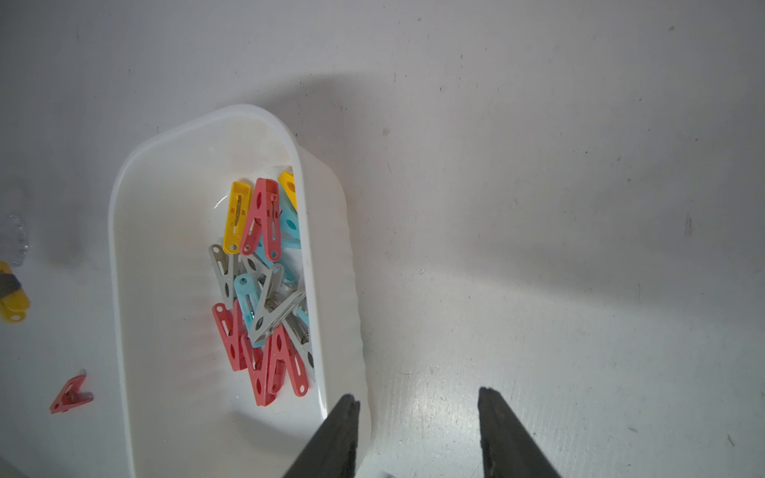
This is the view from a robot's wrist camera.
whats the distance gripper tips -> the storage box seen at (120, 248)
In m, please. Tell me briefly. -> The separation between the fingertips and the storage box seen at (120, 248) measures 0.218 m.
